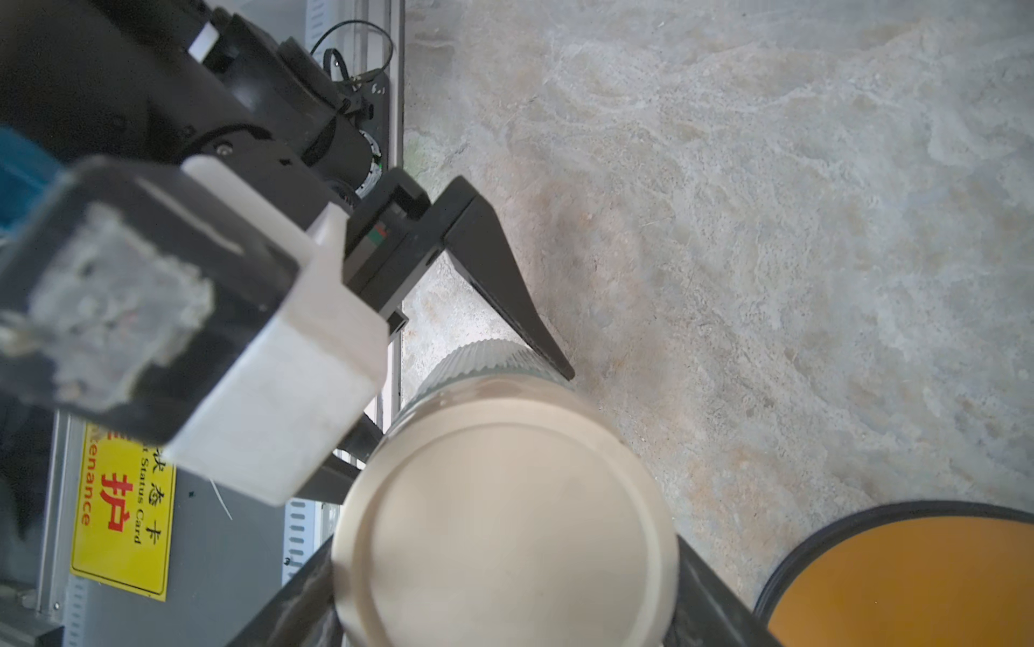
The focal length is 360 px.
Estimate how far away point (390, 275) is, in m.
0.132
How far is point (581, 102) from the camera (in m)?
0.326
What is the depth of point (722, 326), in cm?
27.2
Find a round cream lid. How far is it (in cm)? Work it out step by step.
Pixel: (504, 537)
Opposite edges: (341, 511), (668, 511)
Apparent size = 668 - 341 = 327 px
Actual size: about 6.9 cm
Distance from the camera = focal length * actual size / apparent size = 360 * 6.9 / 327 = 7.6 cm
